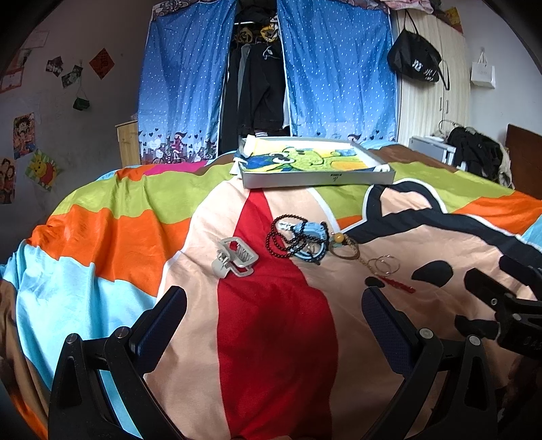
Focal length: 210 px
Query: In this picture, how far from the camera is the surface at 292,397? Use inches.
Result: Depth: 5.1 inches.
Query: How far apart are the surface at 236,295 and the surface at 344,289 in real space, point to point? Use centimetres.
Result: I'd say 13.0 centimetres.
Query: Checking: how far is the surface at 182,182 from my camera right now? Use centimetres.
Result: About 45.4 centimetres from the camera.
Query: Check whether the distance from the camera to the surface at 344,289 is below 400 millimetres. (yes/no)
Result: Yes
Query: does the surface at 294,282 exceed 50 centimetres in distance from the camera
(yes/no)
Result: No
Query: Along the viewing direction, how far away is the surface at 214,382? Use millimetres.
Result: About 139 millimetres from the camera.
